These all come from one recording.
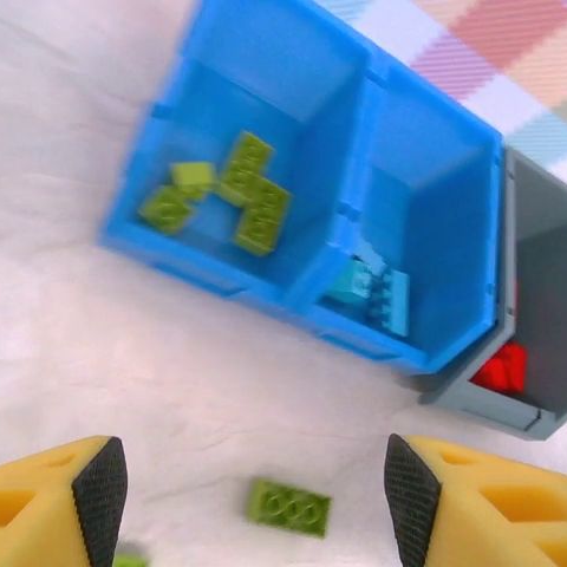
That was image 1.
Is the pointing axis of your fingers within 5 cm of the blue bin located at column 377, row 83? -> No.
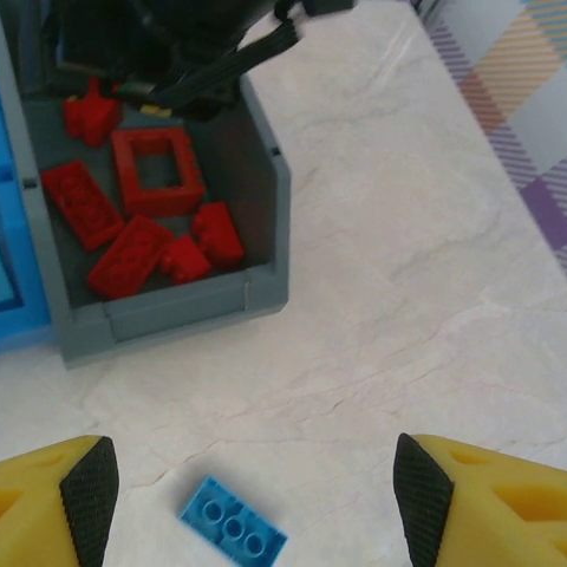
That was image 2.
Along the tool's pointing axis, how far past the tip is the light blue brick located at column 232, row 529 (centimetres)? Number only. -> 12.1
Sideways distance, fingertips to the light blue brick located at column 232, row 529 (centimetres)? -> left: 1.3
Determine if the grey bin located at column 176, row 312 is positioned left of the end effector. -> Yes.
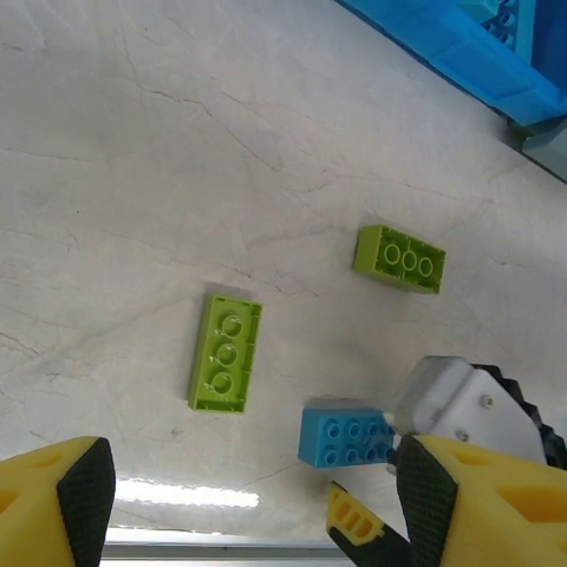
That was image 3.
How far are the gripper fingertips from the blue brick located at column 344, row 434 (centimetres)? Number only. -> 21.1
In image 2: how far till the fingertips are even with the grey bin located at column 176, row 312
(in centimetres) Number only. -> 18.8
